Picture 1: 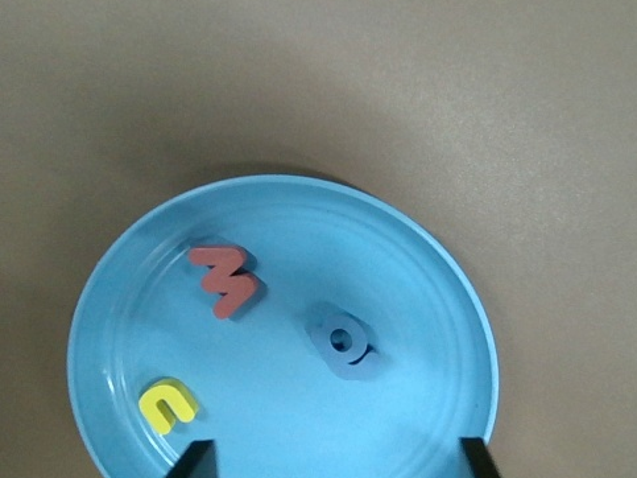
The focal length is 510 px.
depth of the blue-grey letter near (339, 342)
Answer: Roughly 24.6 centimeters
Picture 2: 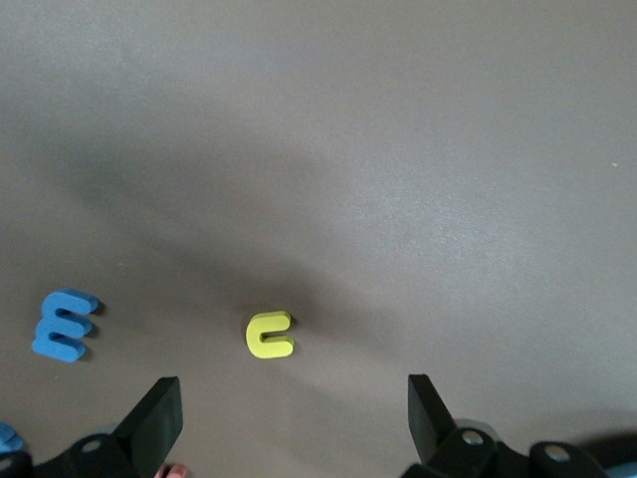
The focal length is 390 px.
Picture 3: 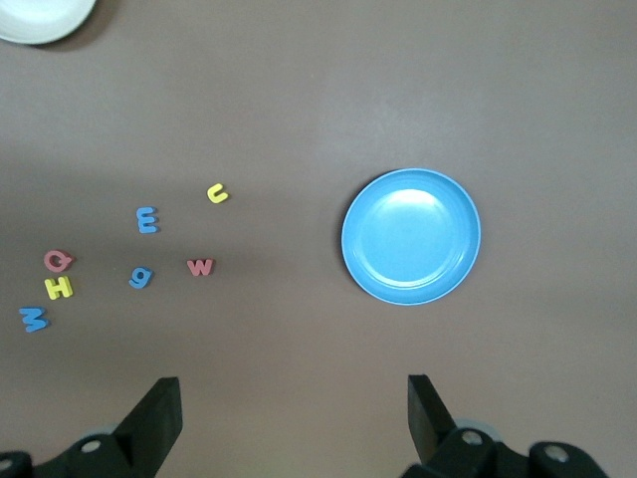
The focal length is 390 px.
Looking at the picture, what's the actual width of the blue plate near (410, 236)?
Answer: Roughly 19.8 centimeters
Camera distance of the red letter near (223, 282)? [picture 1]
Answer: Roughly 23.5 centimeters
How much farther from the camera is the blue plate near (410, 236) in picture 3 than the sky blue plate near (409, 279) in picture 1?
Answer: 32.4 centimeters
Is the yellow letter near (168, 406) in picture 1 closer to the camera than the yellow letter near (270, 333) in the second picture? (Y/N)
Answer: N
